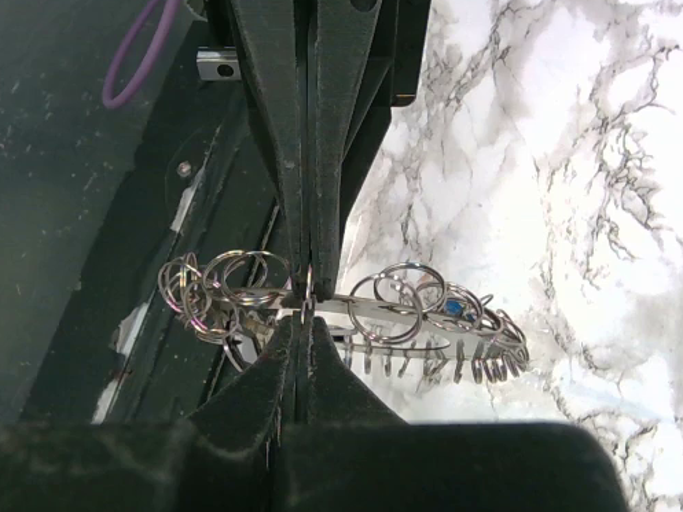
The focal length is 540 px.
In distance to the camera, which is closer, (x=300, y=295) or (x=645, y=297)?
(x=300, y=295)

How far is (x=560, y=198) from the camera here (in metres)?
0.377

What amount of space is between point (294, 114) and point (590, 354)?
0.934 ft

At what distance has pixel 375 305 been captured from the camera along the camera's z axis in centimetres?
16.5

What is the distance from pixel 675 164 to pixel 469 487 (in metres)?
0.416

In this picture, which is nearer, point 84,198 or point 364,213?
point 364,213

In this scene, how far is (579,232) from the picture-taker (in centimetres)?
36.8

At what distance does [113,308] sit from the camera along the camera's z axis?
1.272 ft

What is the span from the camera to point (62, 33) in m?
0.470

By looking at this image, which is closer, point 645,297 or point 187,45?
point 645,297

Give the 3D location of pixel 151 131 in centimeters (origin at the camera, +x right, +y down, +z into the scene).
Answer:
(-15.3, -10.0, 42.8)

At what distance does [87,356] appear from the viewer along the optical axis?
379 mm

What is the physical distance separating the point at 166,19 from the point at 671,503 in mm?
455

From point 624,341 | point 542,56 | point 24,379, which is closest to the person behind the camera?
point 624,341

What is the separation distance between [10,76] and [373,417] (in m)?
0.518

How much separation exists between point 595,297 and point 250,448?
0.339 metres

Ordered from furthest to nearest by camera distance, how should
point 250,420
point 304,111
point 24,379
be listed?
1. point 24,379
2. point 304,111
3. point 250,420

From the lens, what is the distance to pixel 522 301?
359mm

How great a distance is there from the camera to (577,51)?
0.409 m

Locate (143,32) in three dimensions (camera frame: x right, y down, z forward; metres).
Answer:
(-0.171, -0.193, 0.458)

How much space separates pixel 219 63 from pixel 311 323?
10.5 centimetres

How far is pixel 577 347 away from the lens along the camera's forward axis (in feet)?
1.137

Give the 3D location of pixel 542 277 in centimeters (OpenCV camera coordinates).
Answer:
(13.3, 1.5, 36.2)
